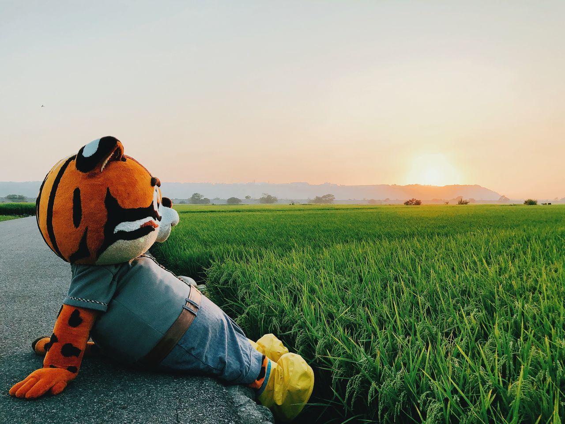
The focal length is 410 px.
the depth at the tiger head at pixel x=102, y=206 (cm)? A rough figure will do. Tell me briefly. 169 centimeters, roughly.
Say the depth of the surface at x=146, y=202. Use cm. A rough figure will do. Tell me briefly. The surface at x=146, y=202 sits about 181 centimeters away.
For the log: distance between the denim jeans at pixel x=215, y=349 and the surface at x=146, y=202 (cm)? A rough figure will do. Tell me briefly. It's about 72 centimeters.
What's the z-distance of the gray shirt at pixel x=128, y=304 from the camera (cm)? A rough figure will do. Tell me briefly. The gray shirt at pixel x=128, y=304 sits about 175 centimeters away.
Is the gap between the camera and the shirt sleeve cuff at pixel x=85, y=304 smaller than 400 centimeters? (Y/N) Y
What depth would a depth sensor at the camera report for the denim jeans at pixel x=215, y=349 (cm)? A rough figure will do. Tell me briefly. That's 183 centimeters.
